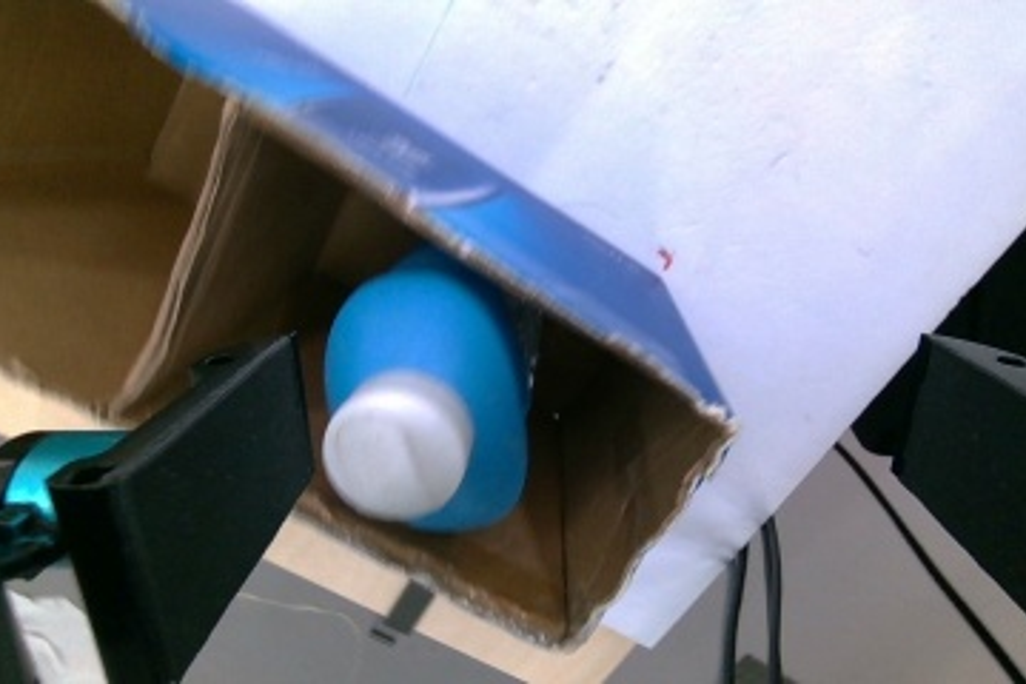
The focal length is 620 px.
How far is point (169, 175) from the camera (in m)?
0.308
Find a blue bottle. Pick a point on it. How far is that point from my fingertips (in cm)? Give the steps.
Where the fingertips would meet: at (600, 383), depth ≈ 11.4 cm
Blue bottle: at (434, 391), depth ≈ 14.2 cm
Forward = object depth - fingertip depth = 14.2 - 11.4 = 2.8 cm
Right of the fingertips ≈ -3.5 cm
Down from the fingertips ≈ 0.4 cm
Total distance = sqrt(forward^2 + right^2 + down^2) = sqrt(2.8^2 + (-3.5)^2 + 0.4^2) = 4.5 cm
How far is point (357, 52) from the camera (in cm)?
28.9
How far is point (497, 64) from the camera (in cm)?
29.0
